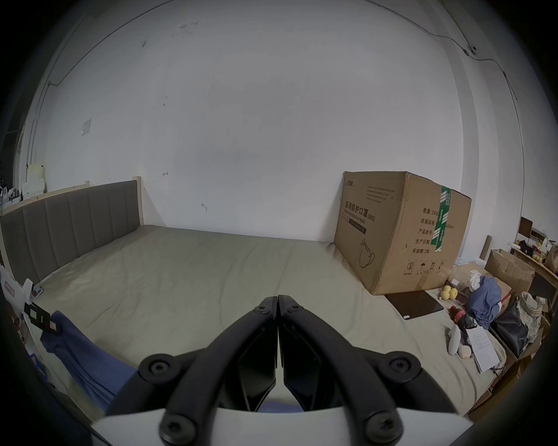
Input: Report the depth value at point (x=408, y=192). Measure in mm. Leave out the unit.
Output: 476
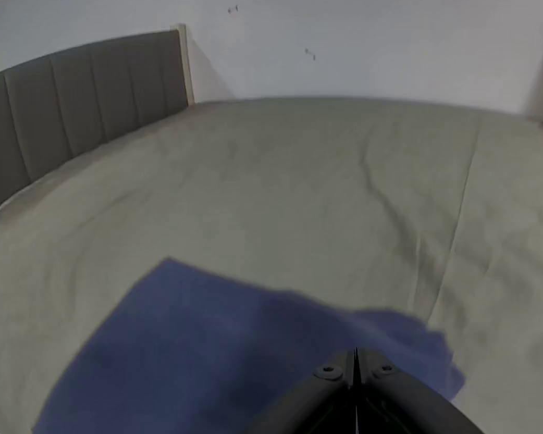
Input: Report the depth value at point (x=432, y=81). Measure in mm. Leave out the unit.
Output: 860
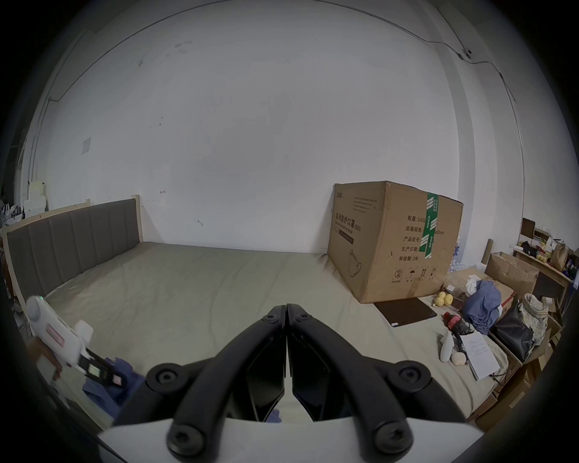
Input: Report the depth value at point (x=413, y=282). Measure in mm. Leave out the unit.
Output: 628
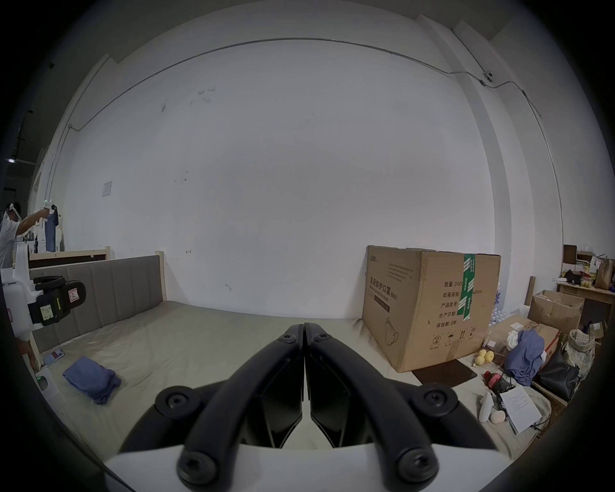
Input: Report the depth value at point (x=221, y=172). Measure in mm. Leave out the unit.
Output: 1129
